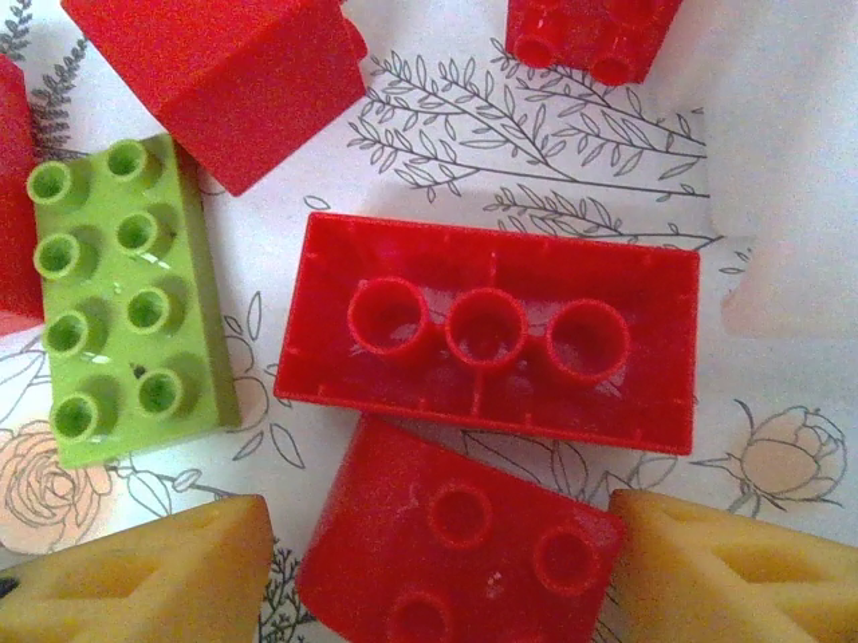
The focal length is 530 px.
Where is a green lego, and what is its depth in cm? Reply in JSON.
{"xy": [132, 340], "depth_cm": 9.9}
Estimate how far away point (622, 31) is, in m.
0.100
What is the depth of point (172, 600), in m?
0.061
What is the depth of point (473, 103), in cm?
11.6
